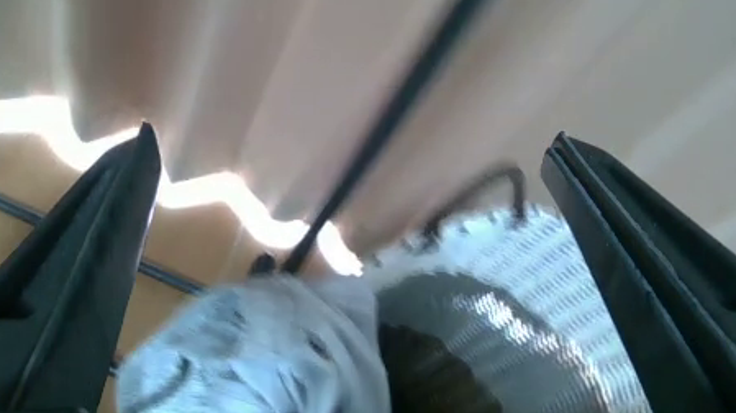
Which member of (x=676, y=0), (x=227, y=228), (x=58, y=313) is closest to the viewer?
(x=58, y=313)

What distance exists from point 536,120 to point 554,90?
2.09 inches

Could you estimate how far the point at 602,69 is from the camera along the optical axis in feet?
2.16

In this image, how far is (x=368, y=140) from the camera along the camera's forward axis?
772mm

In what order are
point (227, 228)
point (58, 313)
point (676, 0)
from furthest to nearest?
point (227, 228) → point (676, 0) → point (58, 313)

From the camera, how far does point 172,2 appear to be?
1.998 feet

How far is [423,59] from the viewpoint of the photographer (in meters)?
0.65

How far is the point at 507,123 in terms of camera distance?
2.432ft

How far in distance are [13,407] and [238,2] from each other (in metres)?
0.59

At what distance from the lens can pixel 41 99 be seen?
77.2 cm

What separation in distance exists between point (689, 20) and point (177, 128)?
67.6 centimetres

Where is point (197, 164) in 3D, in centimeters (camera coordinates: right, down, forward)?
(-27.9, -6.9, 84.4)

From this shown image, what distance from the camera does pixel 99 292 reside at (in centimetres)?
11.7

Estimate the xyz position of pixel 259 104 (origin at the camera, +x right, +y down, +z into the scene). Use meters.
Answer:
(-0.152, -0.145, 0.729)

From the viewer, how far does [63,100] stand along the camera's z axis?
764 mm

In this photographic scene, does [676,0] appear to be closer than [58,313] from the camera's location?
No

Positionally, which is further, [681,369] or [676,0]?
[676,0]

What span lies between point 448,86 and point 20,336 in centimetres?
64.8

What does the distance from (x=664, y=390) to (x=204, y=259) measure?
78.8 centimetres

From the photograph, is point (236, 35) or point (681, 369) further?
point (236, 35)

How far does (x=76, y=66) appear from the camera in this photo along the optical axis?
703mm

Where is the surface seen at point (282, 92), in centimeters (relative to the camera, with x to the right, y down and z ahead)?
(-11.6, -15.6, 70.9)

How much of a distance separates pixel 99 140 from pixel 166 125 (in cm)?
13.7
